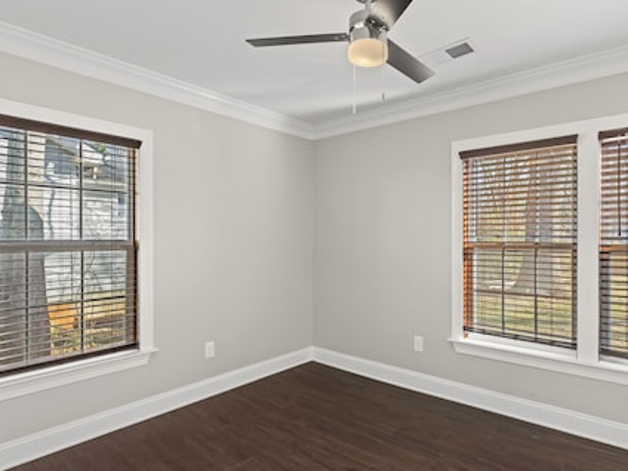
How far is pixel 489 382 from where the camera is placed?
3.01m

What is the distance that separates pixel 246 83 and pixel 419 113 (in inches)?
57.8

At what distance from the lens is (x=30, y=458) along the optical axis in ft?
8.58

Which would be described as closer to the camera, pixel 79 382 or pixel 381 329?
pixel 79 382

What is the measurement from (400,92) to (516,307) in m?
1.95

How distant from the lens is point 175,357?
131 inches

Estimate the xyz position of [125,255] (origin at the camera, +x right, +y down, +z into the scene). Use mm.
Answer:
(-1355, 150, 3111)

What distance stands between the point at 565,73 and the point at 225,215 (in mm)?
2870

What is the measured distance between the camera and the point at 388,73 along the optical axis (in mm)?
2906

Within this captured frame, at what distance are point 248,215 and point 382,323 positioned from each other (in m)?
1.62

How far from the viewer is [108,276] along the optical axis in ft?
9.96

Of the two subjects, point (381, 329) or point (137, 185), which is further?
point (381, 329)

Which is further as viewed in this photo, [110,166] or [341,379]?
[341,379]

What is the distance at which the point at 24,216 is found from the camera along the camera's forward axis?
2655mm

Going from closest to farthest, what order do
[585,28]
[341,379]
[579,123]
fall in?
[585,28], [579,123], [341,379]

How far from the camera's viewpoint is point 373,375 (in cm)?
379

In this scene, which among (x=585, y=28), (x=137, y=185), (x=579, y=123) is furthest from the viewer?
(x=137, y=185)

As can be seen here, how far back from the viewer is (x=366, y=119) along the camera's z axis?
12.7 feet

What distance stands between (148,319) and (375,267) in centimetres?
196

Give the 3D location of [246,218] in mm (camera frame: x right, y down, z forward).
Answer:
(-601, -154, 3832)

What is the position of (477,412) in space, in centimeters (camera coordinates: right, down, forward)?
(127, 137, 297)

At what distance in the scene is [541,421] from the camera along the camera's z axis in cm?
273

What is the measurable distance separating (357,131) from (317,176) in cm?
70
